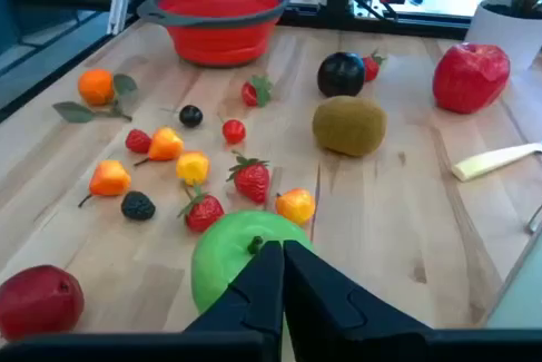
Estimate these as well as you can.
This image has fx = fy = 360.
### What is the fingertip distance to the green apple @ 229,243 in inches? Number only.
3.9

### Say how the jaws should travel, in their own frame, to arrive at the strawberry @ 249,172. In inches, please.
left by 0.6, then down by 1.3, then forward by 8.0

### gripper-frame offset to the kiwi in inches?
right by 3.2, then up by 0.2, then forward by 10.2

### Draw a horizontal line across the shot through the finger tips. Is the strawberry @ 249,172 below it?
no

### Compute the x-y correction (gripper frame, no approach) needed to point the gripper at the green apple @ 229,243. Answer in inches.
left by 1.0, then down by 1.6

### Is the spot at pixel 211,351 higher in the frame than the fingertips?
no

